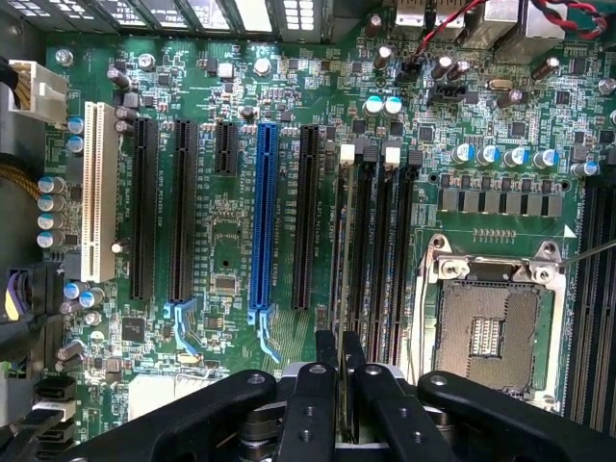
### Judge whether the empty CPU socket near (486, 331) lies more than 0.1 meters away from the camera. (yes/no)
Yes

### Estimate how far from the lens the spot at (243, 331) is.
Roughly 19.7 centimeters

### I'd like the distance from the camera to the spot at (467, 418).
Roughly 9.5 centimeters

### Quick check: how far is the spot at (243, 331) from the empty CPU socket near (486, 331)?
Roughly 12.5 centimeters

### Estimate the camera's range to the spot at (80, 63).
Roughly 18.9 centimeters

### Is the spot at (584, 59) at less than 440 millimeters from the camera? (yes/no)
Yes

